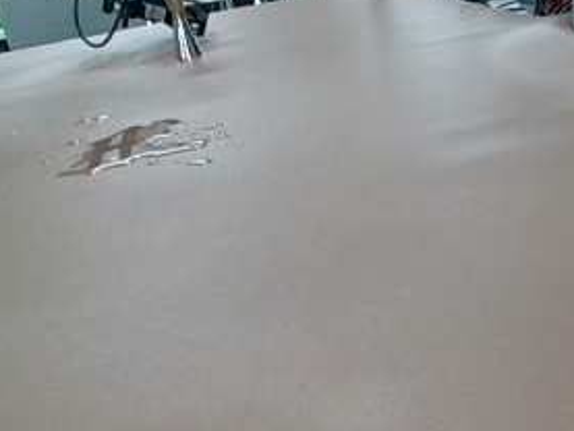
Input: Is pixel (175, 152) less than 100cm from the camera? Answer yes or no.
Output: Yes.
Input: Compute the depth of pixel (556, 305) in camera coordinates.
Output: Roughly 27.3cm.
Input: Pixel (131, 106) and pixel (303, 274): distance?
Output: Roughly 54.3cm.
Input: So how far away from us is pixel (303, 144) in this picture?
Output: Roughly 56.7cm.
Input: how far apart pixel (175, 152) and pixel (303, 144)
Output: Roughly 10.4cm.
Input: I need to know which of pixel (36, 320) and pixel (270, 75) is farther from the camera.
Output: Pixel (270, 75).
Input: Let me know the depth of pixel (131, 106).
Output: Roughly 84.9cm.
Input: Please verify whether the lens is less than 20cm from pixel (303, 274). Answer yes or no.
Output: No.
